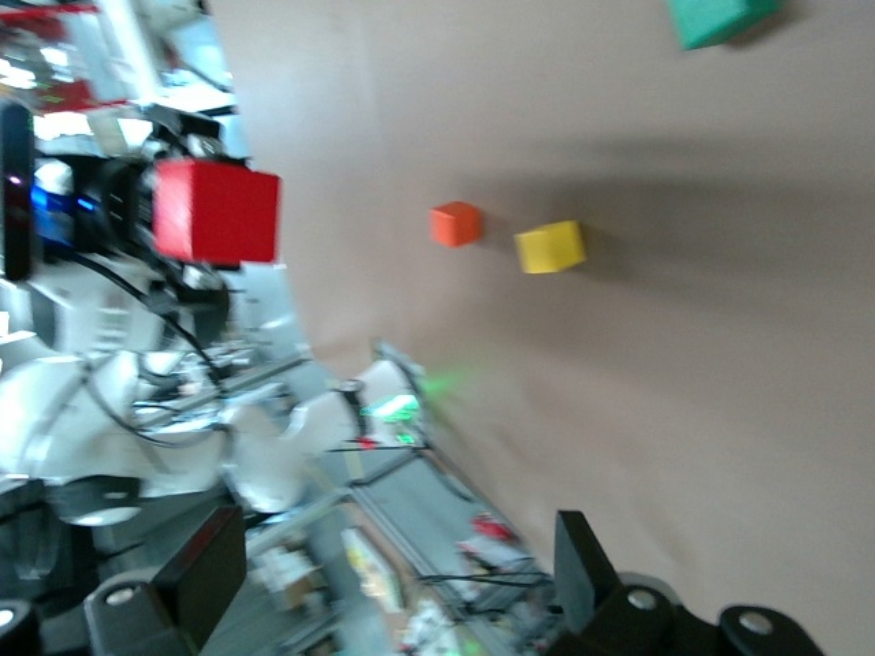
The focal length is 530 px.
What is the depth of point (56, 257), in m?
0.367
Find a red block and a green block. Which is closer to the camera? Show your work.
Red block: at (216, 211), depth ~ 29.3 cm
Green block: at (706, 23), depth ~ 37.9 cm
Depths: 29.3 < 37.9
Closer: red block
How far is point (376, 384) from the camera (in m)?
1.140
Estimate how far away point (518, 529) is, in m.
1.004
